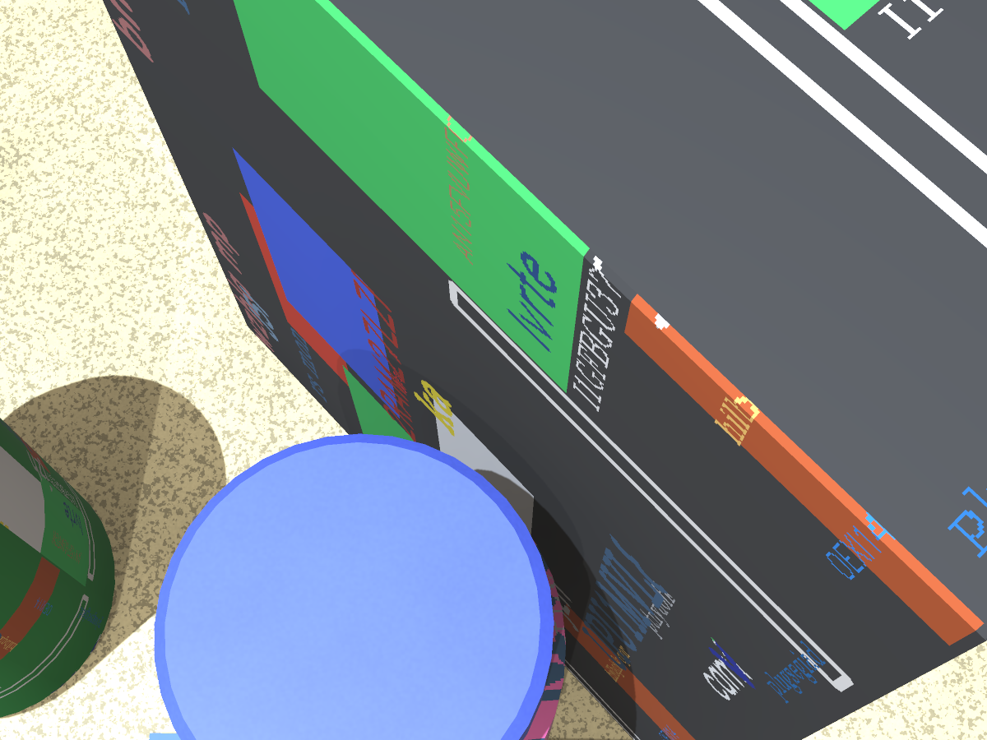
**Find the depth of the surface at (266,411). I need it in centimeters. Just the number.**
36.9

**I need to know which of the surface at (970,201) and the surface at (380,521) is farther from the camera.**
surface at (380,521)

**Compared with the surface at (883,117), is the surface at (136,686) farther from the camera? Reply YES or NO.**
YES.

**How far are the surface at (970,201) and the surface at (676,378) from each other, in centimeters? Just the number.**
3.5

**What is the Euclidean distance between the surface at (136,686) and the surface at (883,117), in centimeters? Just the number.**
25.8

